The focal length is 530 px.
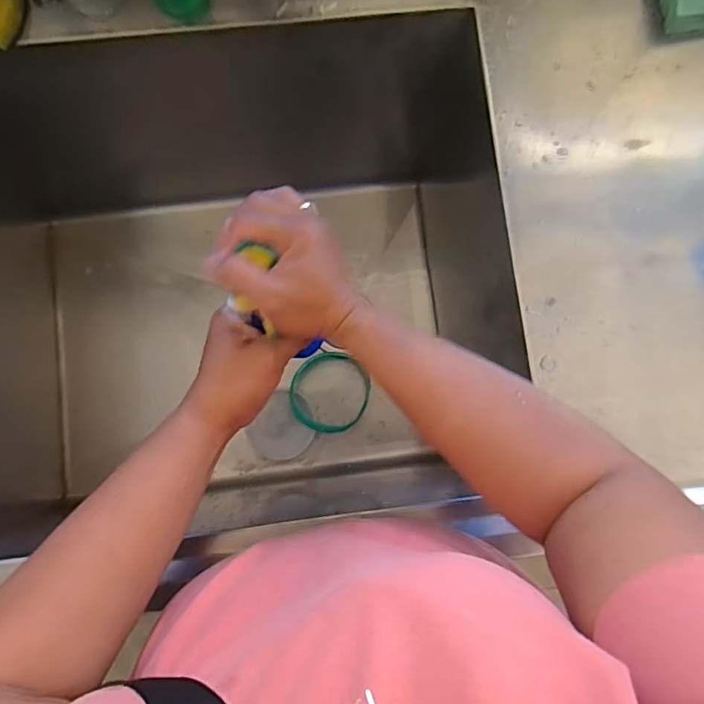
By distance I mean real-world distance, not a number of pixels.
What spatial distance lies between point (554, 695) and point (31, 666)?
27.2cm

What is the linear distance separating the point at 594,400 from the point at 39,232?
2.589 feet

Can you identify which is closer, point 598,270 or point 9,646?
point 9,646

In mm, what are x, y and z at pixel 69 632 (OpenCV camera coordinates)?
(-162, 161, 305)

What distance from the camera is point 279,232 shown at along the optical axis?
358 mm

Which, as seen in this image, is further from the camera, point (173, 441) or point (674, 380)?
point (674, 380)

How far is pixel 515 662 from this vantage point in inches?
7.21

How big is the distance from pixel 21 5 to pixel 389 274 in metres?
0.574

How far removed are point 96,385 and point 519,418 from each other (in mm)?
732

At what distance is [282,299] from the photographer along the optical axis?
1.196ft

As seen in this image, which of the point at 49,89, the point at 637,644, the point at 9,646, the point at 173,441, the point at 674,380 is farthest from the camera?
the point at 49,89

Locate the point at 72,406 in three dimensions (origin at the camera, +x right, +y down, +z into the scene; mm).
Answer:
(-438, 85, 836)

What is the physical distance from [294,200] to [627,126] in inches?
13.37

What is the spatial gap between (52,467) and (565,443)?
75.2 centimetres

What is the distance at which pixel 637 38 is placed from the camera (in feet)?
1.688

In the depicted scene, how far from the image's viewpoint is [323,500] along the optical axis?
2.729ft

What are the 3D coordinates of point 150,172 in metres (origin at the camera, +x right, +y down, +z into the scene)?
(-0.336, -0.299, 0.889)

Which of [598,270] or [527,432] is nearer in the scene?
[527,432]

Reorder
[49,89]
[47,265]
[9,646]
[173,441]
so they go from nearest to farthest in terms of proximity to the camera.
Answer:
1. [9,646]
2. [173,441]
3. [49,89]
4. [47,265]

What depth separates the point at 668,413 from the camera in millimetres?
470

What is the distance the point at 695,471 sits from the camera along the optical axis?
0.461 meters

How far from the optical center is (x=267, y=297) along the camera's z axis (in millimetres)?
364

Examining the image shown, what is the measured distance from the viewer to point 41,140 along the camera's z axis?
0.752m
